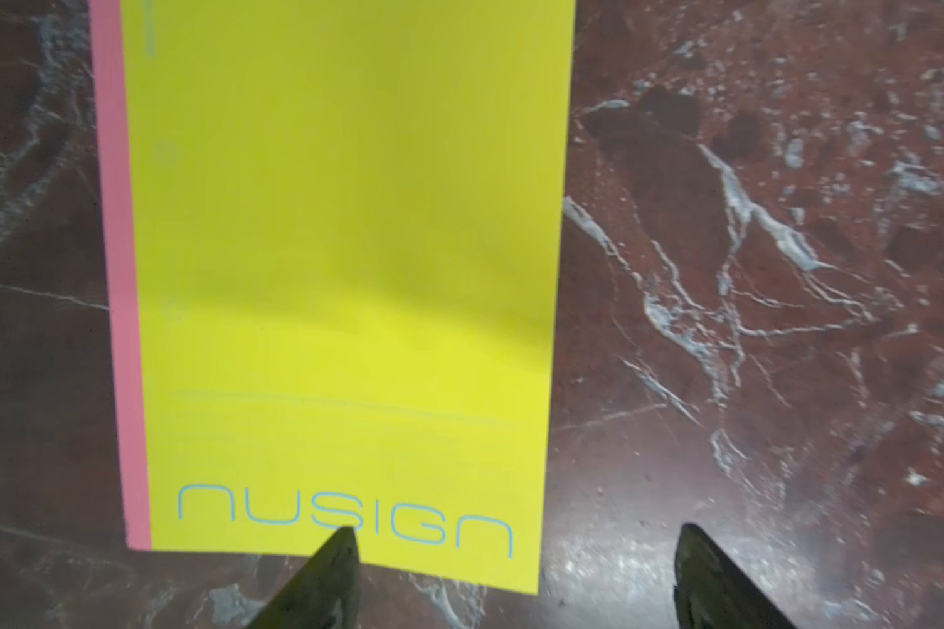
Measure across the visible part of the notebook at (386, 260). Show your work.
Physical size ≈ 15.6 cm
Edges: (106, 260), (557, 260)
Size in the image = 557 - 106 = 451 px
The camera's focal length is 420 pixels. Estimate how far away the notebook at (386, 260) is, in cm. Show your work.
Distance = focal length × physical size / size in the image = 420 × 15.6 / 451 = 14.5 cm
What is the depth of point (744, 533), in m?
0.16
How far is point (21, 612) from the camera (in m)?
0.16
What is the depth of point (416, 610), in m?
0.16
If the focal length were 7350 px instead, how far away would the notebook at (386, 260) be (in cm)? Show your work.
Distance = focal length × physical size / size in the image = 7350 × 15.6 / 451 = 254.2 cm
